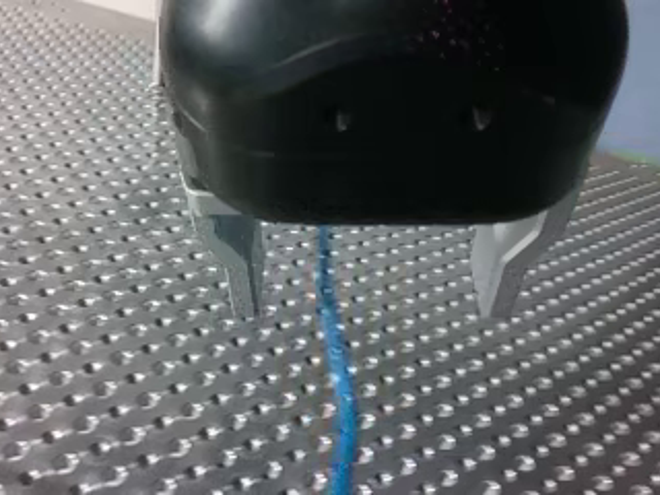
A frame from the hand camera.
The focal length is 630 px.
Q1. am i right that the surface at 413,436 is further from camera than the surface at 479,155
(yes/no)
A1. Yes.

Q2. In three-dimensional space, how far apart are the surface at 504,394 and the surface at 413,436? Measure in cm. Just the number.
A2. 6.7

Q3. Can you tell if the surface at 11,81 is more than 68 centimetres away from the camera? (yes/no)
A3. No.

